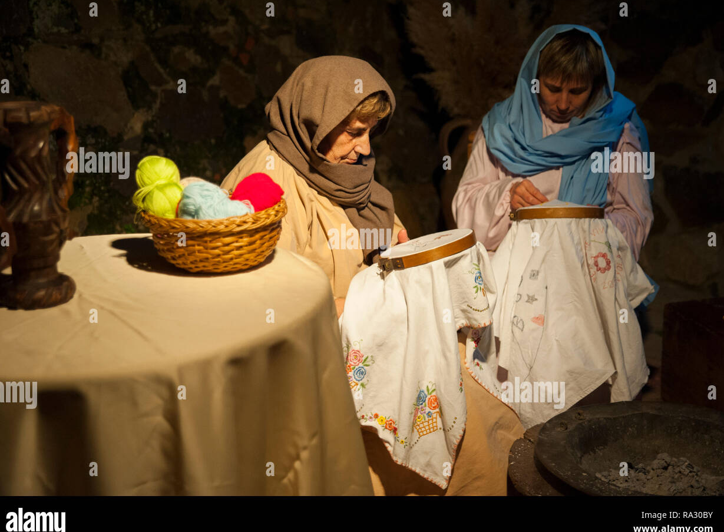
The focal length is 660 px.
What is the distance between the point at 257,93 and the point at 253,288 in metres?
2.09

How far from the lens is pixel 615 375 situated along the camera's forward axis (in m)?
2.16

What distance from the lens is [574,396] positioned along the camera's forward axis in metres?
2.14

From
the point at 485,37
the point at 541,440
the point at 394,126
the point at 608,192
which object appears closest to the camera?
the point at 541,440

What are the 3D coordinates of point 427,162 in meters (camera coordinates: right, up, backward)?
(0.40, 0.64, -4.10)

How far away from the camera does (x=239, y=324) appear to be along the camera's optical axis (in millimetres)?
1156

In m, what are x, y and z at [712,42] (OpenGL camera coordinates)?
(1.82, 1.16, -3.44)

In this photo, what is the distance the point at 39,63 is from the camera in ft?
7.80

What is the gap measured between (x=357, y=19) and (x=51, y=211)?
2852 millimetres

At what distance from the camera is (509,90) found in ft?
10.9

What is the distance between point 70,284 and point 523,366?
1.43 meters

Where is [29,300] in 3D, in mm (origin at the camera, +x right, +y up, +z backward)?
(-596, -62, -1181)

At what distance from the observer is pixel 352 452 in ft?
4.41

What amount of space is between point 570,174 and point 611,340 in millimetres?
667

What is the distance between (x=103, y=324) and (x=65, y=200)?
26 cm

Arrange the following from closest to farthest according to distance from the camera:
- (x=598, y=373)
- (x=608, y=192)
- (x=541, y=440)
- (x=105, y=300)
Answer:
(x=105, y=300) → (x=541, y=440) → (x=598, y=373) → (x=608, y=192)

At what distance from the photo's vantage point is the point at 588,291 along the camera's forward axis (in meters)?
2.16

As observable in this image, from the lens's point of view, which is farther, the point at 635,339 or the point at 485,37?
the point at 485,37

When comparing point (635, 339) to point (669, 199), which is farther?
point (669, 199)

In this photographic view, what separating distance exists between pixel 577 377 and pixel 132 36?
215cm

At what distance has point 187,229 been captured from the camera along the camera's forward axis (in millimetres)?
1306

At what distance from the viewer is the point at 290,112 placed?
6.99ft

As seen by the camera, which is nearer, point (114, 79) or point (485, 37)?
point (114, 79)
